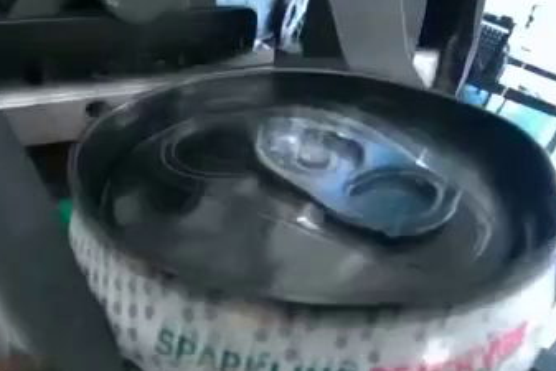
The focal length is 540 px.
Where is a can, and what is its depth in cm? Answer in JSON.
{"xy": [317, 223], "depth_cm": 6.7}
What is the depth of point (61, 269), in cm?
6.2
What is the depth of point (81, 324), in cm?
6.0
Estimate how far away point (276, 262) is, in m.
0.061
